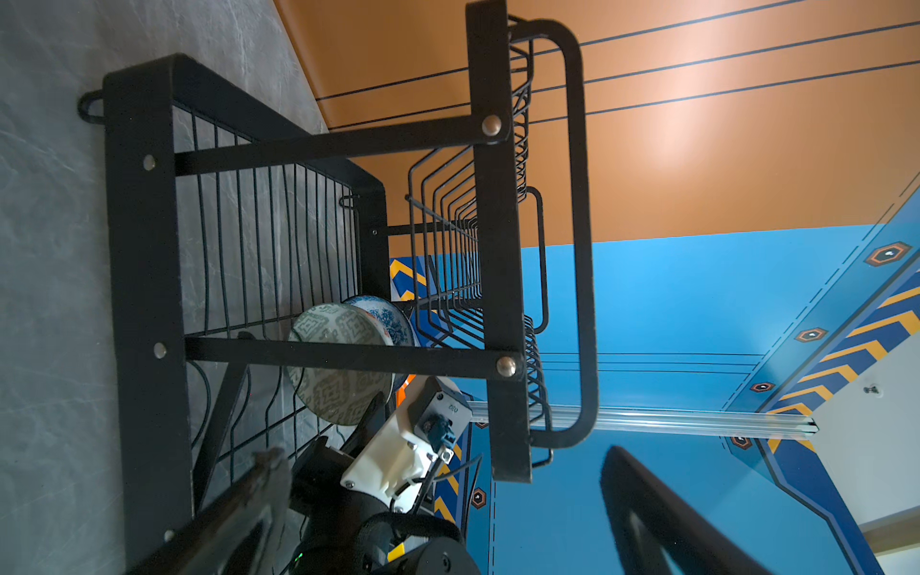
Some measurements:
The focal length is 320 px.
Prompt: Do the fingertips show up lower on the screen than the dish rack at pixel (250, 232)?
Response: yes

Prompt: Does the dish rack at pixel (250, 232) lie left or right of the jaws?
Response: left

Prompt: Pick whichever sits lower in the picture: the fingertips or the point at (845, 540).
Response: the point at (845, 540)

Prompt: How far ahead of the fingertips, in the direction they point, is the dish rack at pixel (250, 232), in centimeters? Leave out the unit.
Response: 23.1

